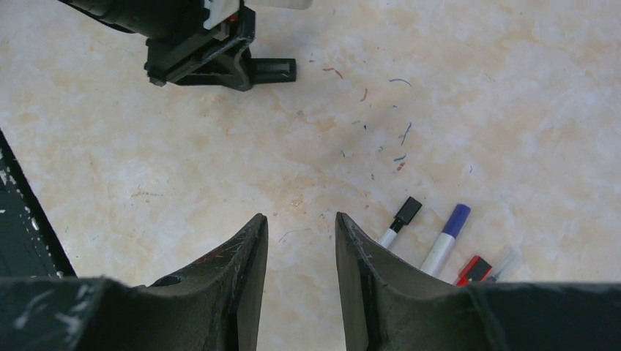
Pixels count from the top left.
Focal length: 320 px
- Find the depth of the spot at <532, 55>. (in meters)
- 0.306 m.
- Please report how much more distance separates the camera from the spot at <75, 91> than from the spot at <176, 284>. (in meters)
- 0.271 m.
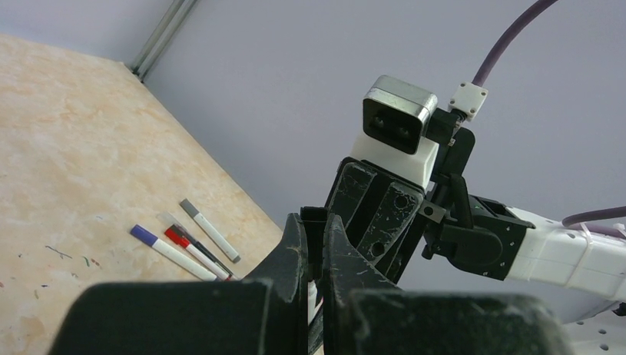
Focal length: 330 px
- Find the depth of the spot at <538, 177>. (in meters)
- 0.594 m.
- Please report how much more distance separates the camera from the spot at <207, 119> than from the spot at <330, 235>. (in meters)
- 0.648 m.
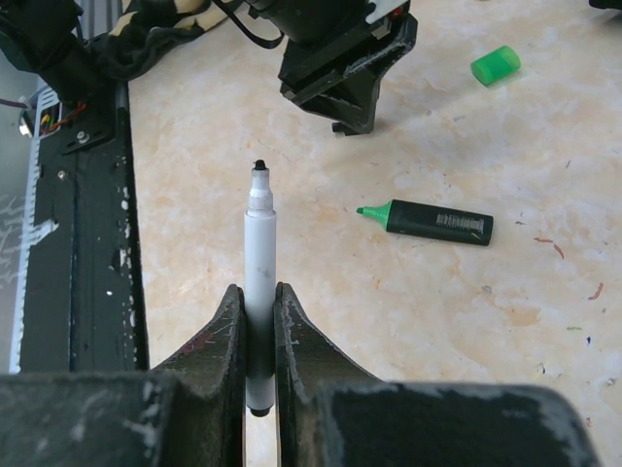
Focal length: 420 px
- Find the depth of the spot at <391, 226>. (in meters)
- 0.326 m.
